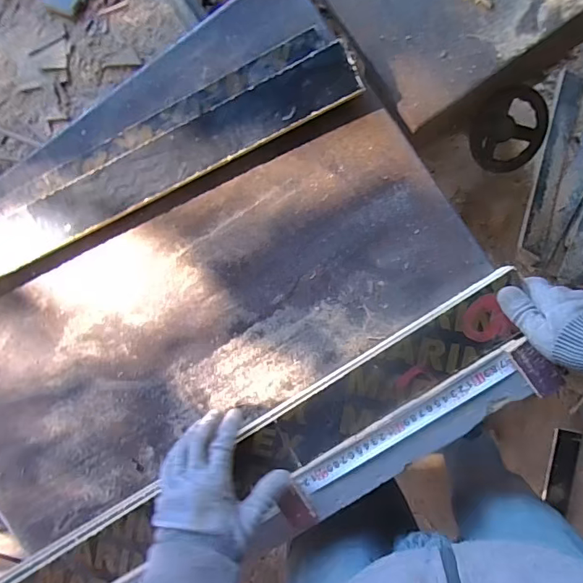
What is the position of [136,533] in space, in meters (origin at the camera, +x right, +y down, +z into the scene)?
(-0.188, 0.293, 0.574)

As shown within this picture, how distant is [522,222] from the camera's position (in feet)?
3.781

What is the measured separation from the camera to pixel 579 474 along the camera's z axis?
1.245 metres

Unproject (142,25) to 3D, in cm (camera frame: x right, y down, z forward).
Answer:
(-19.8, -35.6, 60.6)

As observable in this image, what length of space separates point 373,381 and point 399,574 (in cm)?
18.2

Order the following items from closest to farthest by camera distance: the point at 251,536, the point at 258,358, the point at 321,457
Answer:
1. the point at 251,536
2. the point at 321,457
3. the point at 258,358

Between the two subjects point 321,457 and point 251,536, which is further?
point 321,457

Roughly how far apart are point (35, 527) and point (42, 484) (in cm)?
5.8

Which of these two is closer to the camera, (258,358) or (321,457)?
(321,457)

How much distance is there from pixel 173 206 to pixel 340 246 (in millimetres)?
214

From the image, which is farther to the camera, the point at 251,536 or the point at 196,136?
the point at 196,136

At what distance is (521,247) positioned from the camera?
115.6 cm

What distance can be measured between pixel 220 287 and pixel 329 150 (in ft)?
0.705

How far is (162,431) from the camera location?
60.4 centimetres

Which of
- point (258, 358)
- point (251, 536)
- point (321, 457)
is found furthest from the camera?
point (258, 358)

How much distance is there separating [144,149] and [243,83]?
0.459 ft

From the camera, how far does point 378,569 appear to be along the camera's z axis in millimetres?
429

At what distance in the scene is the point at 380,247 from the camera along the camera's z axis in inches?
21.60

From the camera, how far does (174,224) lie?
57.9cm

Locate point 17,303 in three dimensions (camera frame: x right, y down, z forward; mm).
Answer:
(-362, 16, 619)

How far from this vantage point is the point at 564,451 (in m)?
1.257

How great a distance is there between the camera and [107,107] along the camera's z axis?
1.876 ft

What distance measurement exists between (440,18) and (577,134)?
0.861 metres
